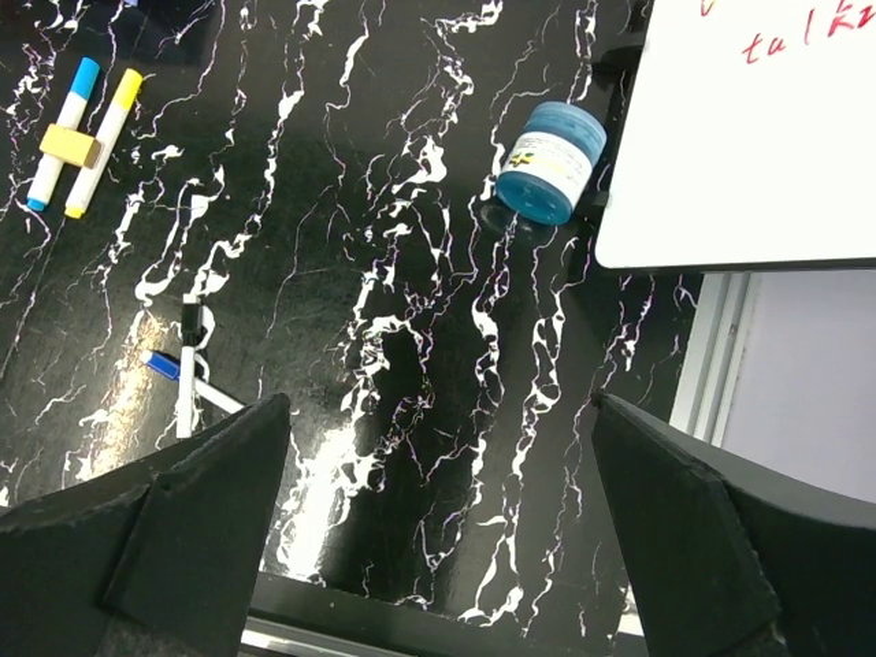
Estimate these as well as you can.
Pushing the small yellow block at (x=77, y=149) from its left side in the image, would it travel toward the edge or the middle of the photo?
Answer: the middle
From the camera's perspective, should a hand pushing the small yellow block at (x=77, y=149) sideways toward the gripper start on its left or right side?
Answer: left
